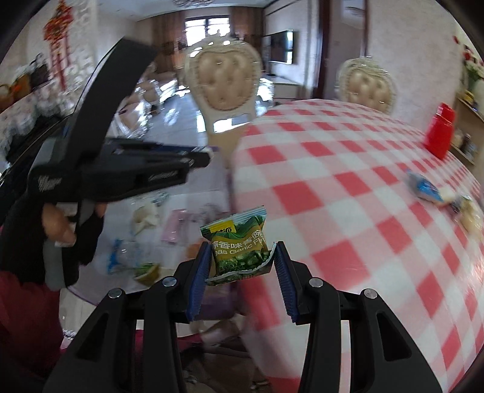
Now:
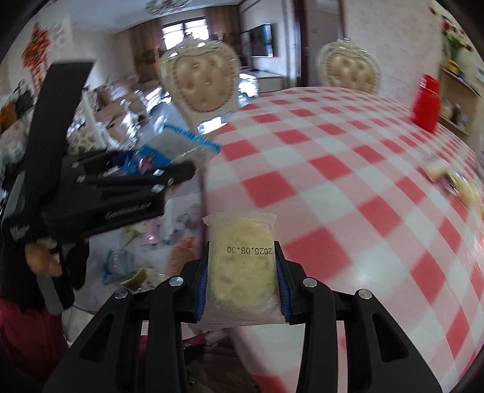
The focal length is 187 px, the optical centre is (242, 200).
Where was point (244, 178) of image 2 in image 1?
[273, 184]
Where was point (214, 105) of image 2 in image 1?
[232, 105]
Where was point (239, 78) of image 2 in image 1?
[259, 81]
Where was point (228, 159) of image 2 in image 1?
[256, 162]
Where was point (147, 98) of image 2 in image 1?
[161, 89]
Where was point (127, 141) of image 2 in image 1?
[137, 129]
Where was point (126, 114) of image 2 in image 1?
[140, 102]
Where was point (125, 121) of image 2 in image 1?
[137, 109]
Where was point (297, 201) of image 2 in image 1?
[322, 213]
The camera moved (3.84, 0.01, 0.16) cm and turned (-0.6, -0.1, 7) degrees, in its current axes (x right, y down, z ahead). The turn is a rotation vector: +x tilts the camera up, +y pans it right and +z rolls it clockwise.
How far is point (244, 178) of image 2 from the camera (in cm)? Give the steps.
In image 1: (273, 184)
Lens distortion: small
Without the rotation = (273, 184) rotated by (0.6, 0.1, -7) degrees = (271, 178)
Parallax in x = 271 - 244 = 27 px
Pixels from centre = 271 - 242 = 29 px
Depth = (focal length * move right - pixels from centre * move ahead) / parallax = (187 * 3.84 - 29 * 0.16) / 27 = (718.08 - 4.64) / 27 = 713.44 / 27 = 26.4 cm
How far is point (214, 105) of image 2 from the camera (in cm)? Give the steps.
In image 1: (232, 105)
Lens distortion: too large to triangulate
Estimated depth ≈ 102.4 cm
